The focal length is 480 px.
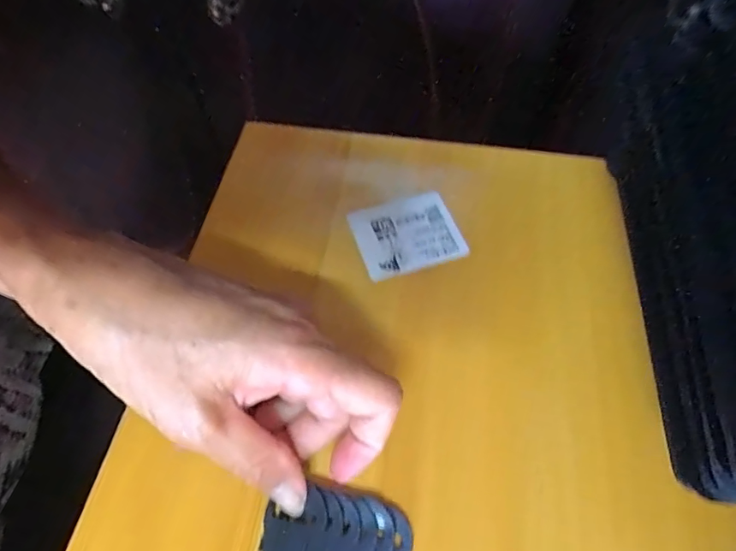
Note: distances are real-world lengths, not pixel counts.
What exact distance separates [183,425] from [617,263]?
333 mm

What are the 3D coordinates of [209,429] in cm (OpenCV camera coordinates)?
(-5.5, 5.3, 16.5)

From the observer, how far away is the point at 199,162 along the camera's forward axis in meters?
0.537

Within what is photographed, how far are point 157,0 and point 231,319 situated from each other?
1.261 feet

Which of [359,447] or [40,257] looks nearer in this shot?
[40,257]

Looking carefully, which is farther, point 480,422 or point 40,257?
point 480,422

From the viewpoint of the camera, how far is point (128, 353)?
0.511 ft

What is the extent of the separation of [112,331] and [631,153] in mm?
296

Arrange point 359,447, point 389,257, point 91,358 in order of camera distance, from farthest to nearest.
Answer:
point 389,257, point 359,447, point 91,358

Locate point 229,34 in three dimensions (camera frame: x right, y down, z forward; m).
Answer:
(-0.124, -0.215, 0.428)

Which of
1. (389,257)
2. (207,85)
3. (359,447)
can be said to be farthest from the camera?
(207,85)

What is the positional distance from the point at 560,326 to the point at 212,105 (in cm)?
40.3

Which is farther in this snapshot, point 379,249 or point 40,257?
point 379,249

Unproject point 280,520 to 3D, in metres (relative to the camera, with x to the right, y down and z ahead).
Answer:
(-0.036, 0.100, 0.196)

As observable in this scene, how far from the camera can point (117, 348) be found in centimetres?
15.5

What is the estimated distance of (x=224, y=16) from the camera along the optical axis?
0.415 meters

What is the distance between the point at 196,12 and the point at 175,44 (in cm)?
4.3

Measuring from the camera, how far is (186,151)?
52.8 centimetres

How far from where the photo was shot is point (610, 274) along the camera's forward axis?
0.377 meters

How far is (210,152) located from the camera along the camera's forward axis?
52.8 cm

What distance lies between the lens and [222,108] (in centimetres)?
48.9

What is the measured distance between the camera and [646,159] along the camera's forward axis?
0.293 meters

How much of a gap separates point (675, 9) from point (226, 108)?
0.408 metres
